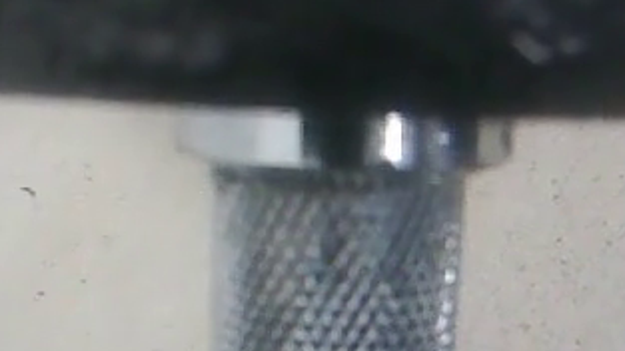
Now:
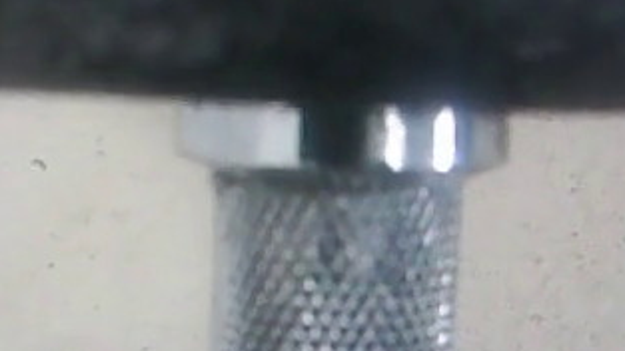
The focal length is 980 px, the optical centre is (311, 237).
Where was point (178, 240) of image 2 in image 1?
[168, 261]
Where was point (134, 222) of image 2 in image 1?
[124, 245]
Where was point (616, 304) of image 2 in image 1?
[600, 308]
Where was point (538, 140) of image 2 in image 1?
[518, 148]
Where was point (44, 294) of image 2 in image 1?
[38, 320]
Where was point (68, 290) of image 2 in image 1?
[62, 315]
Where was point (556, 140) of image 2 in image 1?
[535, 148]
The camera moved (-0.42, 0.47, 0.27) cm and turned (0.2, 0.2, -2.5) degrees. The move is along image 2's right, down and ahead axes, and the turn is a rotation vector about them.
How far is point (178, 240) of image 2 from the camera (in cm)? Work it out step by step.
Match in image 1: (168, 261)
Lens distortion: small
With the camera's turn undone = (168, 261) rotated by (-0.2, -0.2, 2.5) degrees = (164, 258)
Parallax in y = 258 - 240 = 18 px
Pixels from centre = 258 - 237 = 21 px
Depth = (focal length * move down - pixels from centre * move ahead) / parallax = (980 * 0.47 - 21 * 0.27) / 18 = (460.6 - 5.67) / 18 = 454.93 / 18 = 25.3 cm
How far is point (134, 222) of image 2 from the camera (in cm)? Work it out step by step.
Match in image 1: (124, 245)
Lens distortion: small
With the camera's turn undone = (124, 245) rotated by (-0.2, -0.2, 2.5) degrees = (120, 240)
Parallax in y = 240 - 222 = 18 px
Pixels from centre = 240 - 237 = 3 px
Depth = (focal length * move down - pixels from centre * move ahead) / parallax = (980 * 0.47 - 3 * 0.27) / 18 = (460.6 - 0.81) / 18 = 459.79 / 18 = 25.5 cm
